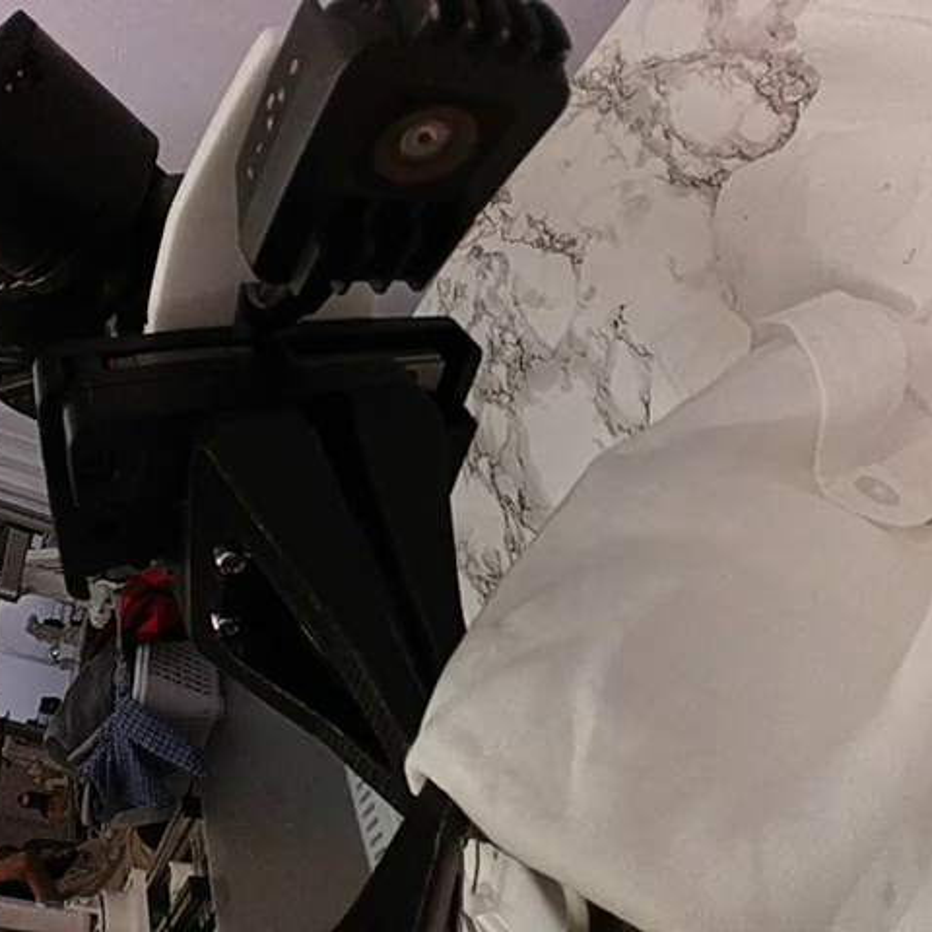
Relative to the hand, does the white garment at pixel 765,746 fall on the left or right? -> right
